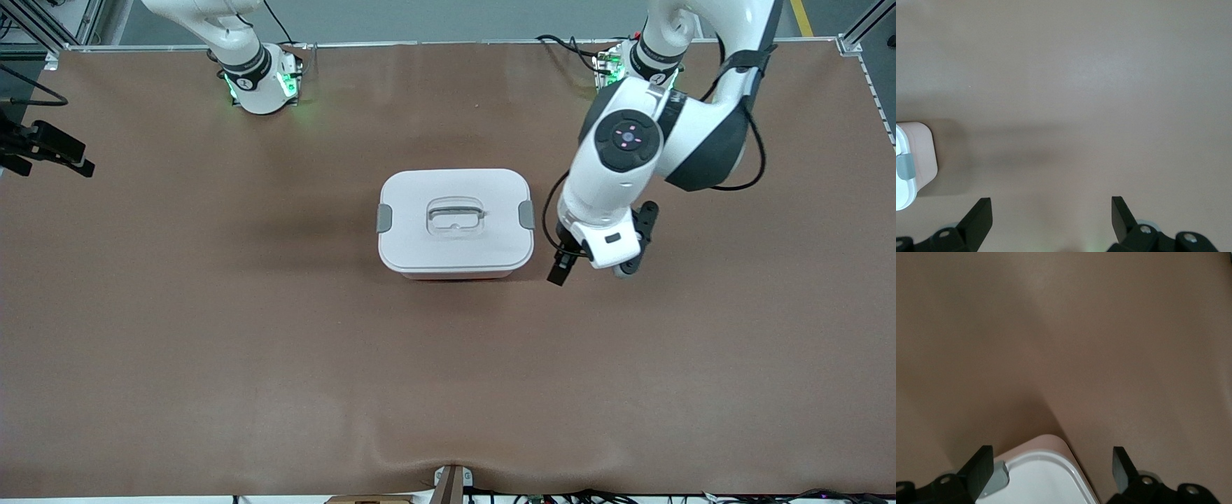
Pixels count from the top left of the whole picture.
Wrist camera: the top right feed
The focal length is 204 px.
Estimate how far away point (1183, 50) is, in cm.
58.0
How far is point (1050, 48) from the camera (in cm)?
58.9
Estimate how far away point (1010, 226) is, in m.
0.69
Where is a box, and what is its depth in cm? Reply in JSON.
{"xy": [915, 158], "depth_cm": 53.2}
